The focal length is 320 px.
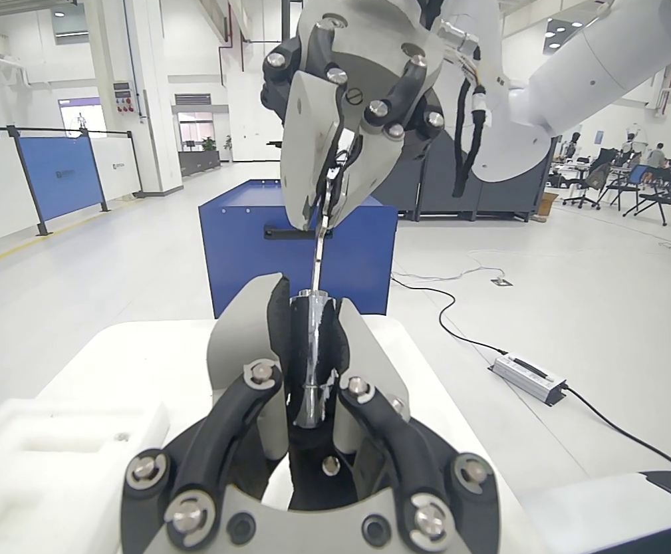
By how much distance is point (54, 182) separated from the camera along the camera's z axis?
371.6cm

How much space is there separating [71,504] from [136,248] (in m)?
3.35

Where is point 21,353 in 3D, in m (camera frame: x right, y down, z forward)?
(-1.593, 0.378, 1.405)

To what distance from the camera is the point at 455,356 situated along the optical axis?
1.61 meters

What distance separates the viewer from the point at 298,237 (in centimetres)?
64.4

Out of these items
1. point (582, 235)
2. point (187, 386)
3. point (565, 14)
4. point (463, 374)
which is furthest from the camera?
point (565, 14)

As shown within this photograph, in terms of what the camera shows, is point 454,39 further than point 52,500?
No

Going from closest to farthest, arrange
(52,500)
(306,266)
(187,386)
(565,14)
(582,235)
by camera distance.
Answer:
(52,500) < (187,386) < (306,266) < (582,235) < (565,14)

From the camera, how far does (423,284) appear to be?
247.0 centimetres

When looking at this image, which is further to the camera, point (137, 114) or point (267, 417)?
point (137, 114)

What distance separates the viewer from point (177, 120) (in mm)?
7041

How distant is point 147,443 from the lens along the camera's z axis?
1.026 feet

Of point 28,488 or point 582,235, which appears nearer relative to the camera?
point 28,488

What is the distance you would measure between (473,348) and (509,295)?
870 mm

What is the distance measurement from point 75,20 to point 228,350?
310.74 inches

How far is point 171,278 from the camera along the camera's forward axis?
7.781 ft

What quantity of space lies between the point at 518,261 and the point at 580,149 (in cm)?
574.4

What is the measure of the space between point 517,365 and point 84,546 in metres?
1.60

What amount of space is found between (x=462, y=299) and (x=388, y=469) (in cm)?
233.8

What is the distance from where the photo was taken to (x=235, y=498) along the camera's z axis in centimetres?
5.8

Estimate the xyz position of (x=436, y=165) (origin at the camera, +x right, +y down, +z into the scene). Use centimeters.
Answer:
(127.3, -140.6, 422.0)

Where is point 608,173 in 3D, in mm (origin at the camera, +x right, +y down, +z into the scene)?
(4936, -1877, 5974)

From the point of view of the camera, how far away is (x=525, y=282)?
2.57m
